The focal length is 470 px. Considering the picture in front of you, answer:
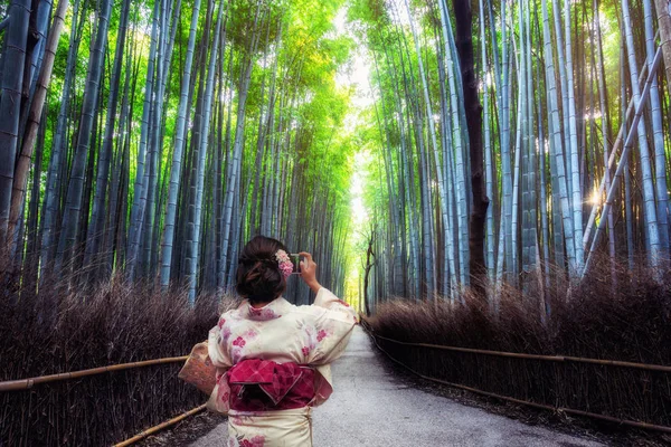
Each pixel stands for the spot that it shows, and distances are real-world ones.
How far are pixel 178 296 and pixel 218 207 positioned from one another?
2.38 metres

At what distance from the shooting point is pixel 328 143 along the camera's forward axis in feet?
34.8

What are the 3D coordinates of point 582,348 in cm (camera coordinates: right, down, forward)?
(147, 74, 277)

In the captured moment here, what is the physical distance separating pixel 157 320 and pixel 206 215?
3.59m

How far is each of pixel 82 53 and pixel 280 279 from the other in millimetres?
7779

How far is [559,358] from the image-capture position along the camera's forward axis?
9.43 feet

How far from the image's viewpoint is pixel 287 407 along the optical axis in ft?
3.80

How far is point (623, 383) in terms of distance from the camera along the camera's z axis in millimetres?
2479

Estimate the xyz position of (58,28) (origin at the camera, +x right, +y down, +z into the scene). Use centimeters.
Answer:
(-116, -82, 196)

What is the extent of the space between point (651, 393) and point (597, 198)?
4.46 ft

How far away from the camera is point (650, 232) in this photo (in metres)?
3.00

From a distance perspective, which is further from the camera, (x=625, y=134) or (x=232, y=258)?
(x=232, y=258)

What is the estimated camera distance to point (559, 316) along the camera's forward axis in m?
2.91

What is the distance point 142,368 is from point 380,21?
19.0 feet

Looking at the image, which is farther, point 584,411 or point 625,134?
point 625,134

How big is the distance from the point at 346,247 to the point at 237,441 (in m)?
22.7

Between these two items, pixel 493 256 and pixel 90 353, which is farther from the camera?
pixel 493 256

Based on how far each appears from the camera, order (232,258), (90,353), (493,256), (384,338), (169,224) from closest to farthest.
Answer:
(90,353) → (169,224) → (493,256) → (232,258) → (384,338)

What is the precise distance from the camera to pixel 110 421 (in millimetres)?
2150

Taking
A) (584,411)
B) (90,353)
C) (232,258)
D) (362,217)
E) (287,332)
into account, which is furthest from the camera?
(362,217)

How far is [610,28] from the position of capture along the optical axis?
6.40 meters

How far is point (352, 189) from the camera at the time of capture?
60.5ft

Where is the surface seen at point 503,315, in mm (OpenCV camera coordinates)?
(1236, 678, 3420)
